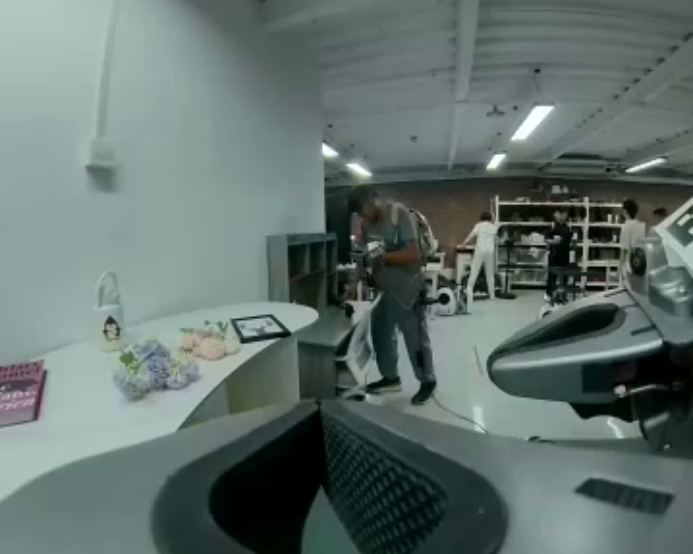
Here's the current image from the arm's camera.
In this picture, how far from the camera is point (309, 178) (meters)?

2.152 meters or so.

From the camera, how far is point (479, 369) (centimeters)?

261.3 centimeters.

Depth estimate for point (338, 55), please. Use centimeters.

The depth is 209.3 centimeters.

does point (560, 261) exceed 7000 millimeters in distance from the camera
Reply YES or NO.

NO.

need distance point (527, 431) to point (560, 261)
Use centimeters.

Just about 400.8 centimeters.

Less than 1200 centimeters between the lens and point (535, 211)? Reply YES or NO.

YES.

